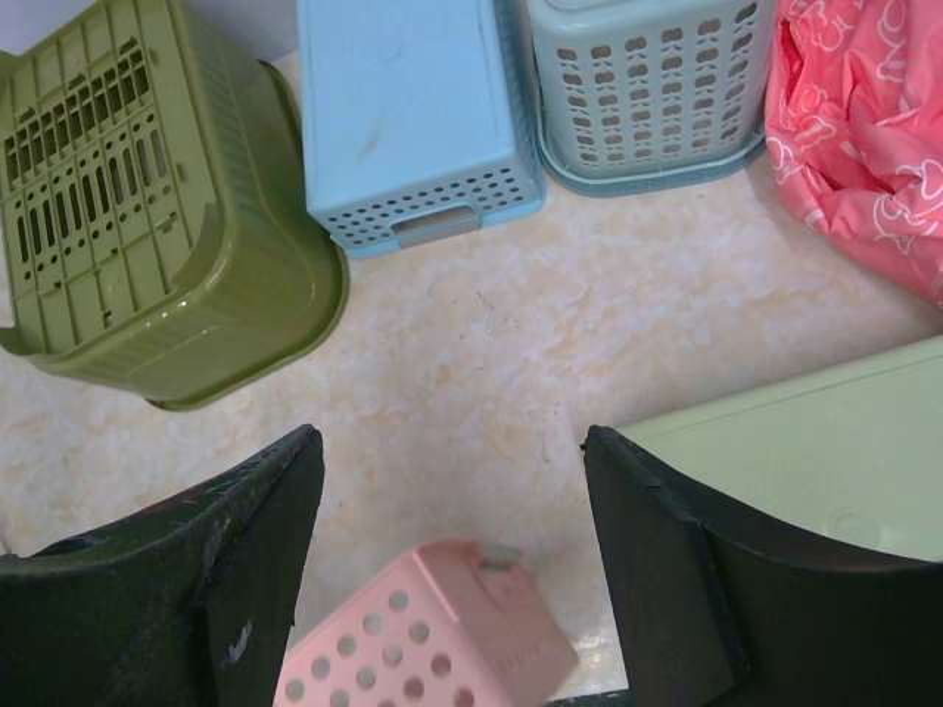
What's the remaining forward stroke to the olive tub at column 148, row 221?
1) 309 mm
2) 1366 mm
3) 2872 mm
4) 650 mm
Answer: 1)
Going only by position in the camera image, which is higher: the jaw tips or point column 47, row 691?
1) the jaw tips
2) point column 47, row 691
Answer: 1)
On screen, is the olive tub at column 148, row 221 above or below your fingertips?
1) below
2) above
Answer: 2)
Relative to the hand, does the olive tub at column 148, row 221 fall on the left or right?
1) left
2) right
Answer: 1)
